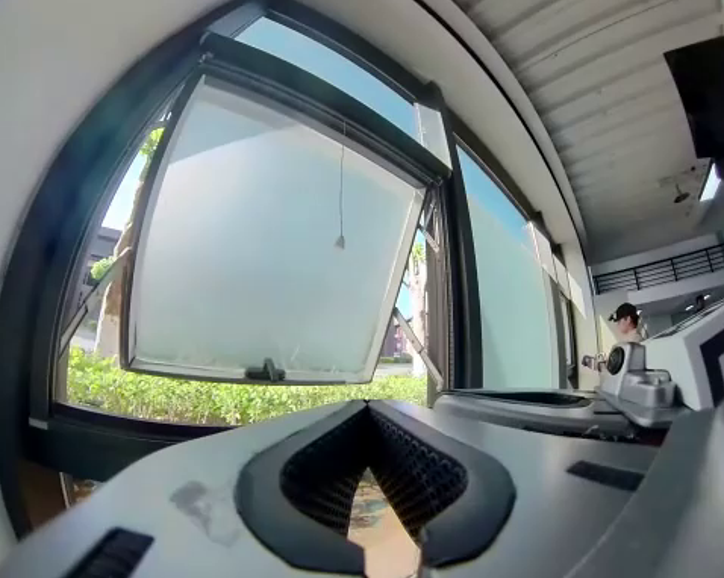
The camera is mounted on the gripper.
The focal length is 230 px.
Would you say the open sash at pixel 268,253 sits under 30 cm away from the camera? No
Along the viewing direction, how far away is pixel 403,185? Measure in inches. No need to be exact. Maybe 31 in.
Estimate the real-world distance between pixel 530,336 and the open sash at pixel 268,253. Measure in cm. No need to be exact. It comes to 156 cm.
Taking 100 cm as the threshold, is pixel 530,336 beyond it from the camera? Yes
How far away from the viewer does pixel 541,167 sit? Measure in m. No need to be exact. Around 1.35 m.
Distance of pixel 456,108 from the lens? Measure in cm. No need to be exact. 108 cm or so.
